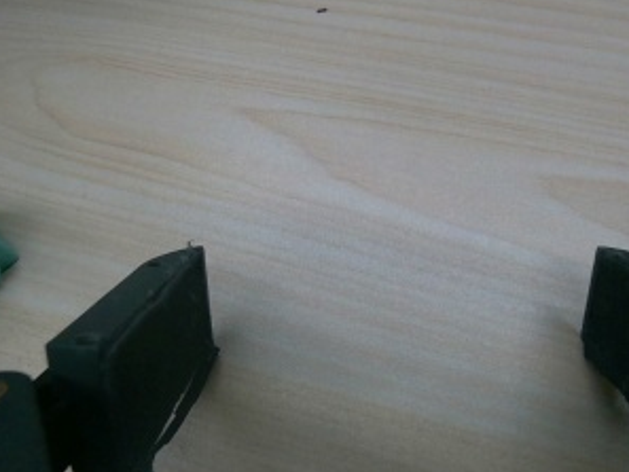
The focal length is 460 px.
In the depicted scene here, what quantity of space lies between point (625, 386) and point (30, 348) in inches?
4.76

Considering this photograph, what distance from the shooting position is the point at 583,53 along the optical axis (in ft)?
0.454

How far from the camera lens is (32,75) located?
15.3 centimetres

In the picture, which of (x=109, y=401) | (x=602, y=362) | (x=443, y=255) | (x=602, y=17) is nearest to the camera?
(x=109, y=401)

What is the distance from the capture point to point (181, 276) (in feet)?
0.253

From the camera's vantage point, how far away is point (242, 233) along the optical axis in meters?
0.117

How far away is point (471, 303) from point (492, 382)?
0.70 inches

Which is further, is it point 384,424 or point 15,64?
point 15,64

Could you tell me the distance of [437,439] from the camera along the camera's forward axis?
8.9 centimetres

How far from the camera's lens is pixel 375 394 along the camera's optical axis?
0.095m

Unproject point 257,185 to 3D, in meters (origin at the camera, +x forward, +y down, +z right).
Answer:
(0.124, -0.013, -0.015)

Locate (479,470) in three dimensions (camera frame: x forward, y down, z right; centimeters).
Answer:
(8.6, 4.6, 3.2)

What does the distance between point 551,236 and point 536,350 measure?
3.0 cm

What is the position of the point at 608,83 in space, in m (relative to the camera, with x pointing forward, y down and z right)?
(0.131, -0.046, 0.089)

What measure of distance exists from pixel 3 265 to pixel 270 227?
64 mm

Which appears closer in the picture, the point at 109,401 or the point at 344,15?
the point at 109,401

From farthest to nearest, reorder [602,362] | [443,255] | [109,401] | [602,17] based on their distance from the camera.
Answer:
1. [602,17]
2. [443,255]
3. [602,362]
4. [109,401]

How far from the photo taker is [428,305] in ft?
0.338

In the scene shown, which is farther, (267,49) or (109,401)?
(267,49)

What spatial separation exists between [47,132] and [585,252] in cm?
15.0

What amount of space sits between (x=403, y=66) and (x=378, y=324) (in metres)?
0.084

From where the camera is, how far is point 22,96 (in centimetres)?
14.9

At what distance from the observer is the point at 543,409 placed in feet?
0.295
